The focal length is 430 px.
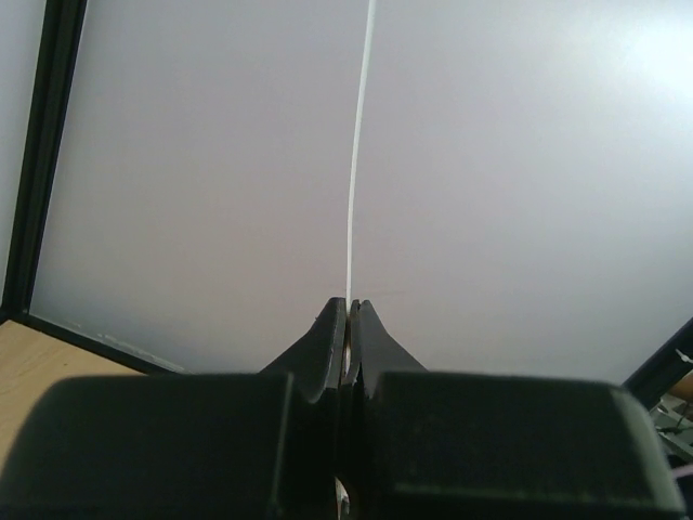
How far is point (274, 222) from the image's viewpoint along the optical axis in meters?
0.631

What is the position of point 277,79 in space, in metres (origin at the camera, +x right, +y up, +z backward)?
(-0.089, 0.234, -0.543)

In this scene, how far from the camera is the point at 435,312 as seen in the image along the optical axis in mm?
688

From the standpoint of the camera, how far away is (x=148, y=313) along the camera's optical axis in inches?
28.26

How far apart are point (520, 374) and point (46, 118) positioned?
828mm

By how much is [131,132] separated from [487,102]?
1.583 ft

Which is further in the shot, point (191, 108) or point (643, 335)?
point (643, 335)

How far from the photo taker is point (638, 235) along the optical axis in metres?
0.611

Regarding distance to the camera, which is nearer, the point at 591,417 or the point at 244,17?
the point at 591,417

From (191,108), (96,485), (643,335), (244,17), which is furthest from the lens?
(643,335)

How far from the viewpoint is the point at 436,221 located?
61.6cm

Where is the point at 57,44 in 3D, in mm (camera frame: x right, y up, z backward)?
(-367, 275, -533)

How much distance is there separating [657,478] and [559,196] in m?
0.635

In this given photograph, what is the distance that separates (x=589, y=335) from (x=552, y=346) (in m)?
0.060

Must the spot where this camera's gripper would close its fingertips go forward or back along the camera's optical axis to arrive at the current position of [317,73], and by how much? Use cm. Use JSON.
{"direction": "forward", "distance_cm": 38.7}

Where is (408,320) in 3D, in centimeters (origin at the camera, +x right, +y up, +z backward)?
(10.2, -9.7, -69.7)

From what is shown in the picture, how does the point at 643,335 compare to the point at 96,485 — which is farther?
the point at 643,335

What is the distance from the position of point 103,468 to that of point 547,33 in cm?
61.1

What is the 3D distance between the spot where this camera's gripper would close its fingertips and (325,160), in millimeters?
463

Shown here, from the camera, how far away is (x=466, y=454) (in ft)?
0.100

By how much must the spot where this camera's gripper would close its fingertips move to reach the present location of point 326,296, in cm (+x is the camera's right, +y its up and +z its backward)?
(-2.7, -3.8, -53.4)

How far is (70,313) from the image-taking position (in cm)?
72.6

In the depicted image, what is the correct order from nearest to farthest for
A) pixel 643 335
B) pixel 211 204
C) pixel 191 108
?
pixel 191 108
pixel 211 204
pixel 643 335

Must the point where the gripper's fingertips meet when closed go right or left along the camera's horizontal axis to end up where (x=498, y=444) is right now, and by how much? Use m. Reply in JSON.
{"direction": "right", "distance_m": 0.017}

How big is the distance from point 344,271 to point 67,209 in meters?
0.433

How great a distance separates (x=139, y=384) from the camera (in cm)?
3.4

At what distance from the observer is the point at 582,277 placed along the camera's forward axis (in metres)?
0.646
